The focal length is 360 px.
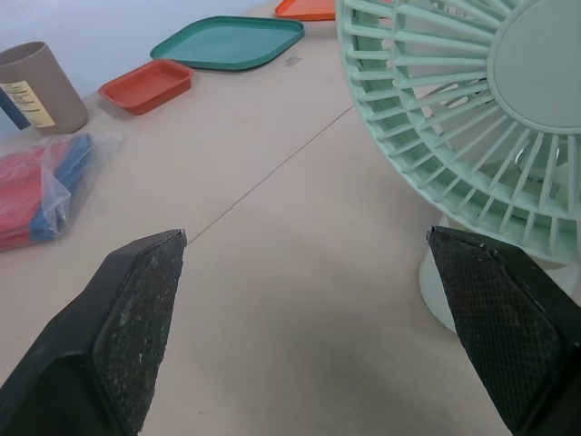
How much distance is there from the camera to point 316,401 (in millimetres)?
186

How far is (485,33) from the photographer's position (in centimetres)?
10.4

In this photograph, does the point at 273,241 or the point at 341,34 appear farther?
the point at 273,241

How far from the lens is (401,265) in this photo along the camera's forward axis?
0.237 metres

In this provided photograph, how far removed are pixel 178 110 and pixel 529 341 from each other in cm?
46.2

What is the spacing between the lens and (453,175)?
14.1cm

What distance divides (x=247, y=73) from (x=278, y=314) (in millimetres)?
377

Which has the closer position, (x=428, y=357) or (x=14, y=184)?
(x=428, y=357)

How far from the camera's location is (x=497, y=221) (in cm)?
13.0

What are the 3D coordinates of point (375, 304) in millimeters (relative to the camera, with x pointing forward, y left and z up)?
(221, -53, -55)

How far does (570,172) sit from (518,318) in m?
0.071

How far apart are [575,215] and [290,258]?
174 millimetres

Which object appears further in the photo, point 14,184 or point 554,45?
point 14,184

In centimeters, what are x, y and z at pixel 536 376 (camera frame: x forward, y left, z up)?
(6.1, -4.3, -2.8)

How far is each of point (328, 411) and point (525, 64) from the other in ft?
0.565

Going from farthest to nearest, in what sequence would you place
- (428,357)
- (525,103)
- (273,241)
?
(273,241), (428,357), (525,103)

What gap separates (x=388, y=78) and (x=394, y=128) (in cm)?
1.9

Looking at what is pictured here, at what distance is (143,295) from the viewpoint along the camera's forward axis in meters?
0.071

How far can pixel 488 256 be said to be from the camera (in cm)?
7.3

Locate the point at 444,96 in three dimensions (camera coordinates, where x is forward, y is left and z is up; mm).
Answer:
(127, -55, 43)

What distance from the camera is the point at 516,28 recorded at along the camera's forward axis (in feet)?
0.323

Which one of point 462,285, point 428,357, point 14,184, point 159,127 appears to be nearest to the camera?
point 462,285

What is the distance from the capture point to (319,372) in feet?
0.645
